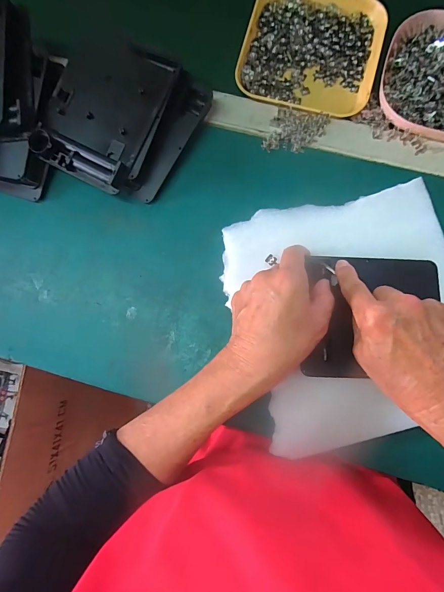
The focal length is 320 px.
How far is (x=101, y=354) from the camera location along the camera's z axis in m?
0.325

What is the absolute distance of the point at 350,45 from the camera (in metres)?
0.357

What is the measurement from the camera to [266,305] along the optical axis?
0.255m

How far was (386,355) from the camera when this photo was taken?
9.05 inches

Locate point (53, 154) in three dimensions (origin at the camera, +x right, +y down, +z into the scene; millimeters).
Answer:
(-167, -140, 318)

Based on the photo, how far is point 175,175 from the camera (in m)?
0.339

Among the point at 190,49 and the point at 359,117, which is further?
the point at 190,49

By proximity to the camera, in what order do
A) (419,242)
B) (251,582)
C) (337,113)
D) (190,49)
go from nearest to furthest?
1. (251,582)
2. (419,242)
3. (337,113)
4. (190,49)

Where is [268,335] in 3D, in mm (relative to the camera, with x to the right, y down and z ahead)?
(36, 31, 249)

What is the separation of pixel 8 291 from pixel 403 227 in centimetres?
40.9

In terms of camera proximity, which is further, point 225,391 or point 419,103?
point 419,103

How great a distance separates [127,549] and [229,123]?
37.9cm

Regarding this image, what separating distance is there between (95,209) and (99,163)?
0.050 metres

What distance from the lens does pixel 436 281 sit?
30.8 centimetres

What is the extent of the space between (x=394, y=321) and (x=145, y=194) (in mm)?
265

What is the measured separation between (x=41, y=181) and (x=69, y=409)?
36.6 cm

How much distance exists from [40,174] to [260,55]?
275 mm

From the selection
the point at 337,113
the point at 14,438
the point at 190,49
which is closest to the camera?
the point at 337,113

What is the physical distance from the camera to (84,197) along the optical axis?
0.345 meters

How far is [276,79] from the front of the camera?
1.174 feet

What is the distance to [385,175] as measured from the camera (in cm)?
33.4

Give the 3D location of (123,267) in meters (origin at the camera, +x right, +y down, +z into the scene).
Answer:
(-0.104, -0.030, 0.337)

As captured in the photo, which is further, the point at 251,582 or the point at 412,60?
the point at 412,60
